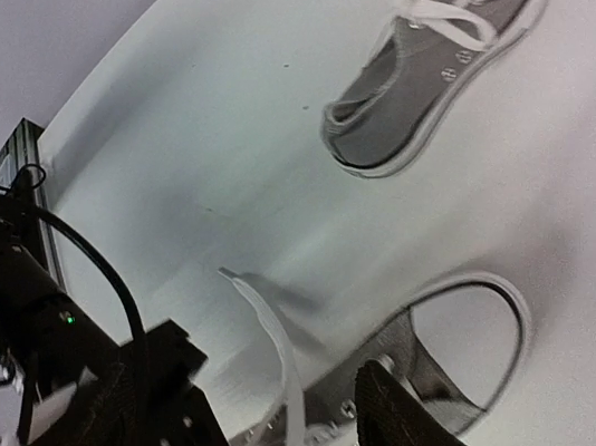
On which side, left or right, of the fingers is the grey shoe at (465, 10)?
right
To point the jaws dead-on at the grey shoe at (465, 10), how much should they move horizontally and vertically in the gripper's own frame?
right 134 mm and up 99 mm
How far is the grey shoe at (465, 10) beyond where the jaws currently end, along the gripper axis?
160 mm
